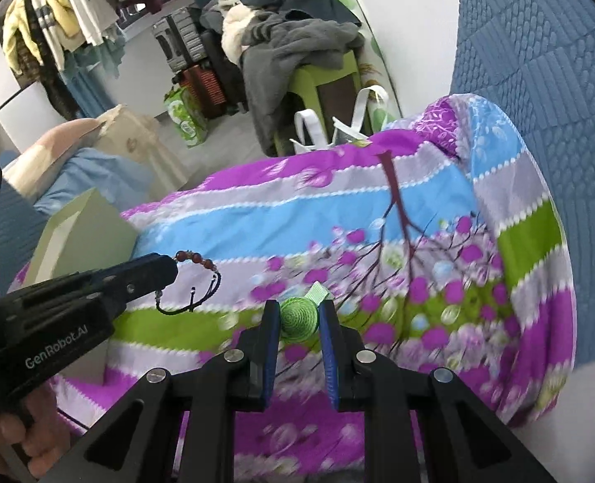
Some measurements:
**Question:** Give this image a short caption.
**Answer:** Two grippers with small items over colourful bedding

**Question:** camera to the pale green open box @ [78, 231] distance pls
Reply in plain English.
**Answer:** The z-distance from the camera to the pale green open box @ [78, 231] is 22.5 cm.

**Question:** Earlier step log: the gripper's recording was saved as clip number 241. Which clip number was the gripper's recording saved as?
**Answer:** The recording was saved as clip number 241.

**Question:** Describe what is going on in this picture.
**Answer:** Black gripper jaws are at a round green item over colourful patterned bedding, while another gripper on the left has a beaded bracelet at its tip, with clothes and luggage in the background.

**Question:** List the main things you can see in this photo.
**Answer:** Grippers, round green item, beaded bracelet, patterned bedding, pale green box, suitcases, clothes

